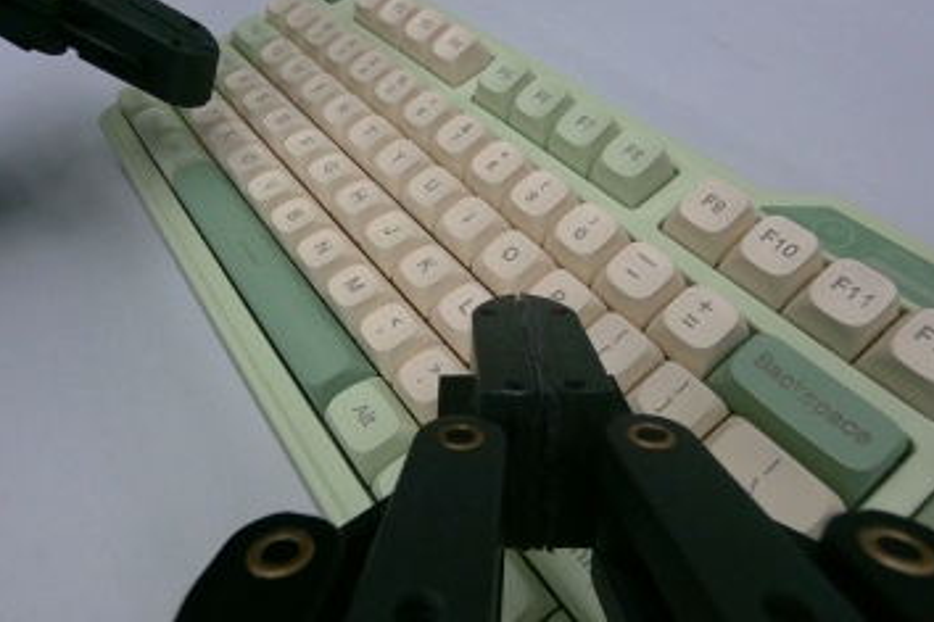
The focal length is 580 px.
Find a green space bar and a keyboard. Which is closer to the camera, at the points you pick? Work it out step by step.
Green space bar: at (320, 351), depth ≈ 15.2 cm
Keyboard: at (397, 180), depth ≈ 18.3 cm
Compare the depths: 15.2 < 18.3
Closer to the camera: green space bar
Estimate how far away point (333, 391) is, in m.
0.146
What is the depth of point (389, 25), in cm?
22.6
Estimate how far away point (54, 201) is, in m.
0.254
